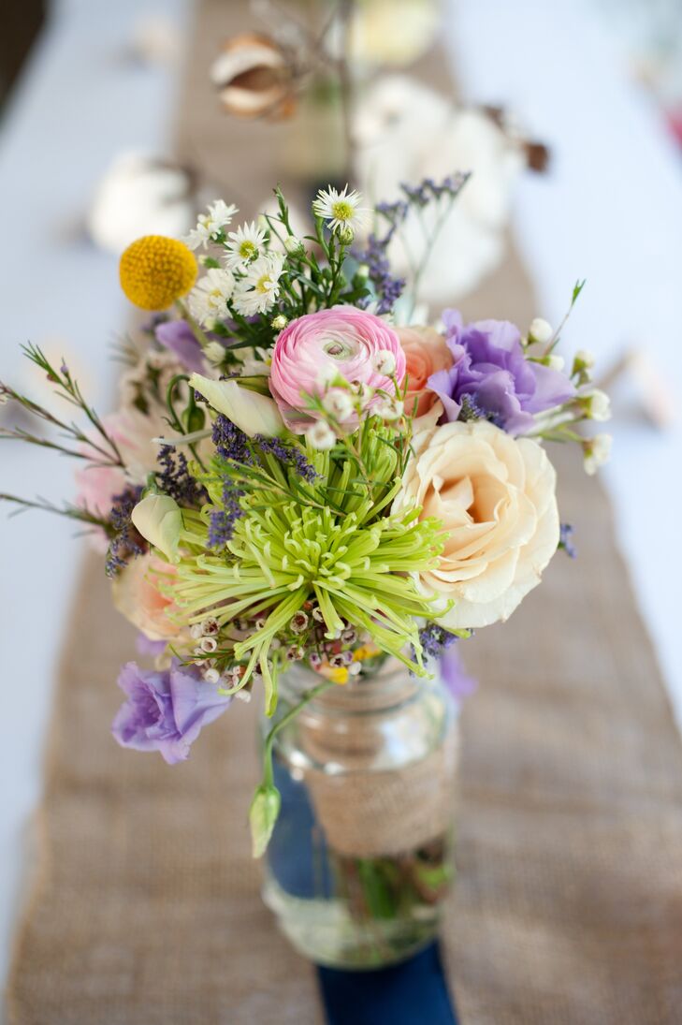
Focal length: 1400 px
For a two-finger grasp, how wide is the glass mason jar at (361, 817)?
Roughly 7.9 cm

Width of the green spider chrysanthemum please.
Roughly 9.6 cm

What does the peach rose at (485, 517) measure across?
Roughly 7.2 cm

